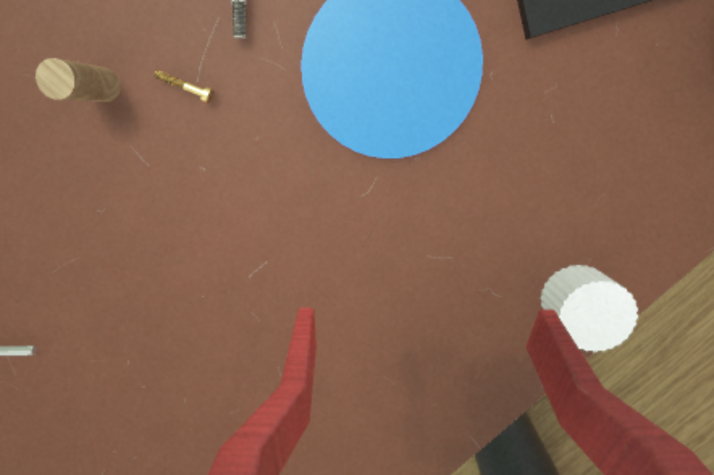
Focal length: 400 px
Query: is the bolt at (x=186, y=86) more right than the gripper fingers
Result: no
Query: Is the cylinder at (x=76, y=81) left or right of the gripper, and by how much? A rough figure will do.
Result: 17 cm left
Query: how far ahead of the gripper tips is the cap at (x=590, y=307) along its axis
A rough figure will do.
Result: about 7 cm
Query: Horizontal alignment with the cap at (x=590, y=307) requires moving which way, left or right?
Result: right
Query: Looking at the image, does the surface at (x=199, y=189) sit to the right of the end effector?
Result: no
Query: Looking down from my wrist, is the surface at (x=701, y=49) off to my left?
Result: no
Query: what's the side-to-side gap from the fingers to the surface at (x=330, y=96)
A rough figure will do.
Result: 4 cm left
